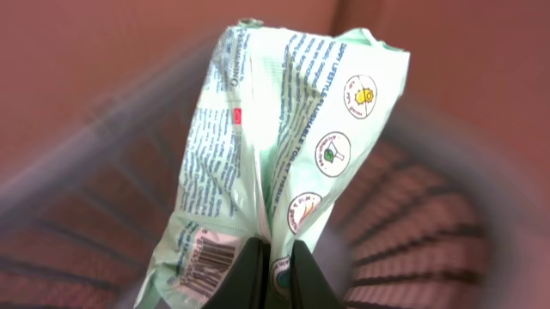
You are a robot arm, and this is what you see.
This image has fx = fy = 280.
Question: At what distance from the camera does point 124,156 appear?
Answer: roughly 9.7 inches

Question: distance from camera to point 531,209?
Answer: roughly 6.6 inches

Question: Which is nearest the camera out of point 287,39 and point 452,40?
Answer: point 287,39

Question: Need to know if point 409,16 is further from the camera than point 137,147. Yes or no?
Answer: yes

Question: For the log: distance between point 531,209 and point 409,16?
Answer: roughly 15.2 inches

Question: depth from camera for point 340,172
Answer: roughly 3.8 inches

